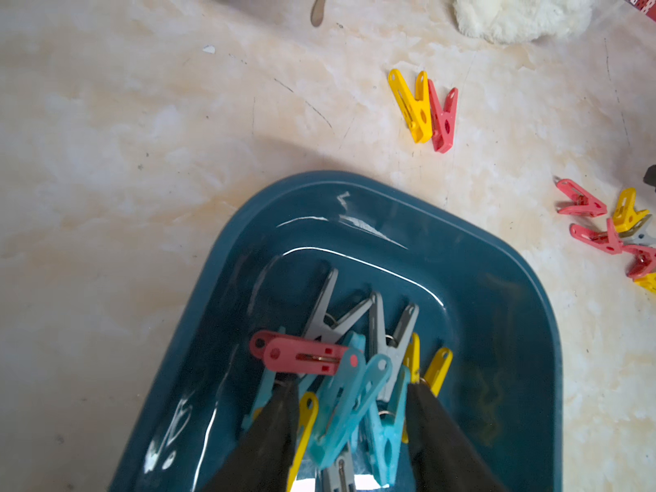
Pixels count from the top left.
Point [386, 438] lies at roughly 14.6 cm from the camera.
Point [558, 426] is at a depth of 11.8 cm.
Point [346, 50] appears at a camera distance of 20.6 cm.
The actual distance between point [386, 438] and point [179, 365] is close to 11.5 cm.
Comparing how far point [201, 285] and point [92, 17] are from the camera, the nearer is point [201, 285].
